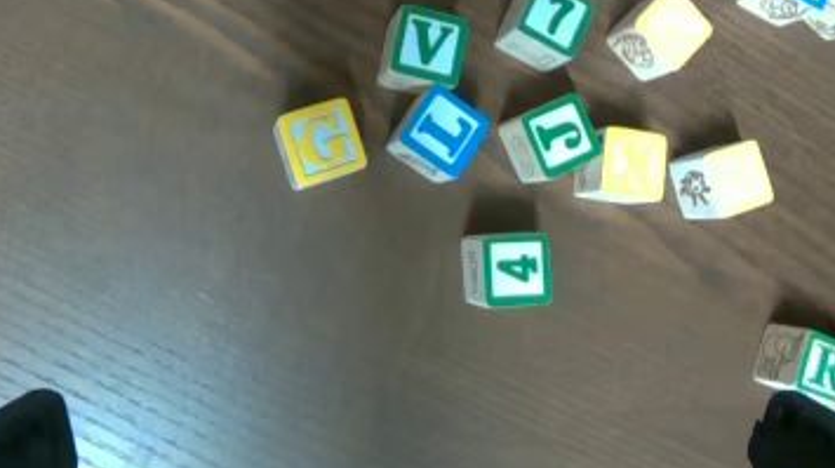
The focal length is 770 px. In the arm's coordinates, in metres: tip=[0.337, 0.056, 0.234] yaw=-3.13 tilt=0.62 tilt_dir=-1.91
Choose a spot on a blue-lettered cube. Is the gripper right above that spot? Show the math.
Blue-lettered cube: pixel (436, 142)
Spot straight below the gripper: (268, 307)
Offset right in the image ≈ 0.065 m
Offset up in the image ≈ 0.070 m
Image right, in the arm's axes = (cos(yaw), sin(yaw)) = (cos(-3.13), sin(-3.13)) = (-1.000, -0.012)
Image up, in the arm's axes = (-sin(yaw), cos(yaw)) = (0.012, -1.000)
Move = offset right × image right + offset up × image up = 0.065 × (-1.000, -0.012) + 0.070 × (0.012, -1.000) = (-0.064, -0.071) m
Target = tip + move = (0.337, 0.056) + (-0.064, -0.071) = (0.273, -0.015) m
Length of the move = √((-0.064)² + (-0.071)²) = 0.096 m
Lined up (within 0.02 m)? 0.096 ≥ 0.02, so no
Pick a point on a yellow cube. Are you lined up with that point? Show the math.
Yellow cube: pixel (662, 34)
Spot straight below the gripper: (268, 307)
Offset right in the image ≈ 0.170 m
Offset up in the image ≈ 0.125 m
Image right, in the arm's axes = (cos(yaw), sin(yaw)) = (cos(-3.13), sin(-3.13)) = (-1.000, -0.012)
Image up, in the arm's axes = (-sin(yaw), cos(yaw)) = (0.012, -1.000)
Move = offset right × image right + offset up × image up = 0.170 × (-1.000, -0.012) + 0.125 × (0.012, -1.000) = (-0.169, -0.127) m
Target = tip + move = (0.337, 0.056) + (-0.169, -0.127) = (0.168, -0.071) m
Length of the move = √((-0.169)² + (-0.127)²) = 0.211 m
Lined up (within 0.02 m)? 0.211 ≥ 0.02, so no
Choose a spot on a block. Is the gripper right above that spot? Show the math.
Block: pixel (316, 130)
Spot straight below the gripper: (268, 307)
Offset right in the image ≈ 0.014 m
Offset up in the image ≈ 0.073 m
Image right, in the arm's axes = (cos(yaw), sin(yaw)) = (cos(-3.13), sin(-3.13)) = (-1.000, -0.012)
Image up, in the arm's axes = (-sin(yaw), cos(yaw)) = (0.012, -1.000)
Move = offset right × image right + offset up × image up = 0.014 × (-1.000, -0.012) + 0.073 × (0.012, -1.000) = (-0.013, -0.073) m
Target = tip + move = (0.337, 0.056) + (-0.013, -0.073) = (0.324, -0.017) m
Length of the move = √((-0.013)² + (-0.073)²) = 0.074 m
Lined up (within 0.02 m)? 0.074 ≥ 0.02, so no
